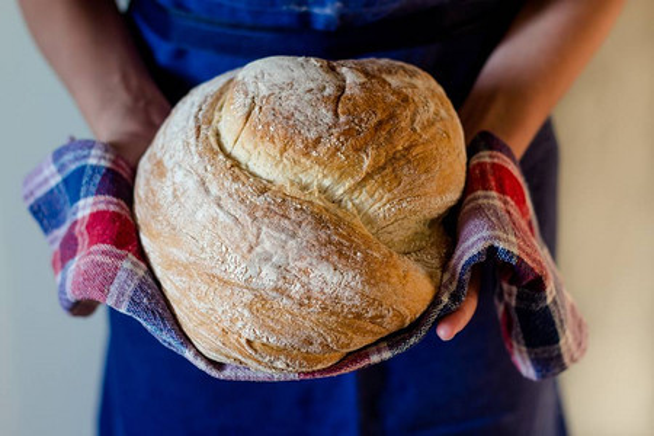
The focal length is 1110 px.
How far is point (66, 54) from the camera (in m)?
1.028
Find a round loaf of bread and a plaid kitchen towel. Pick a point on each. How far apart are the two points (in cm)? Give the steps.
Round loaf of bread: at (301, 208), depth ≈ 76.7 cm
Plaid kitchen towel: at (132, 289), depth ≈ 80.2 cm
Gap in the image plane ≈ 13.6 cm
Depth gap = 80.2 - 76.7 = 3.5 cm
Straight-line distance = sqrt(gap in the image plane^2 + depth gap^2) = sqrt(13.6^2 + 3.5^2) = 14.0 cm
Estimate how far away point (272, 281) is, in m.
0.757
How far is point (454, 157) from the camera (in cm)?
81.8
